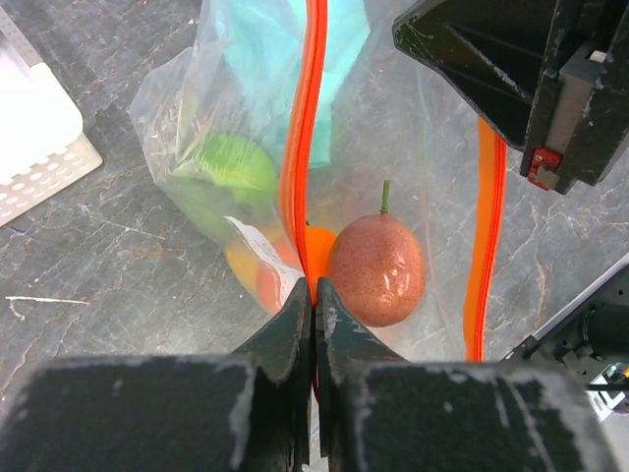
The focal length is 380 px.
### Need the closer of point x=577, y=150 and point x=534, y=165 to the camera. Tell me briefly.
Going with point x=577, y=150.

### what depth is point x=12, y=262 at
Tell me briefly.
Close to 34.3 cm.

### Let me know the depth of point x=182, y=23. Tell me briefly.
Somewhere near 40.1 cm.

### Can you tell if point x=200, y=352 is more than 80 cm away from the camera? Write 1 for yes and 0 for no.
0

